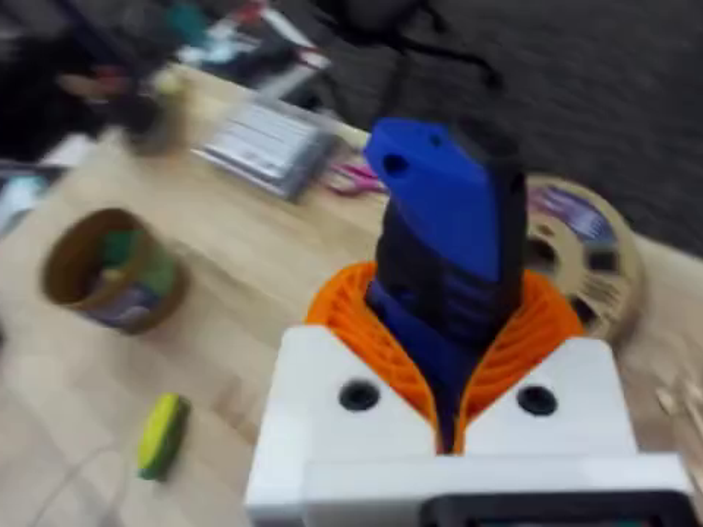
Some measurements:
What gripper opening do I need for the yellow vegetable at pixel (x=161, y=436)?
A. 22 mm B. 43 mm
B
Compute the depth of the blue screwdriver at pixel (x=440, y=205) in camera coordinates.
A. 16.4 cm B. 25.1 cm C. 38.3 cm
A
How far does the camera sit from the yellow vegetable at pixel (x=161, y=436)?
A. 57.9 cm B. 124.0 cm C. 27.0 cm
A
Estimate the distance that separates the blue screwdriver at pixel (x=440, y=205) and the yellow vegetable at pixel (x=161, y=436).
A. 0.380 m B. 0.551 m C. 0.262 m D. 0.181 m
B
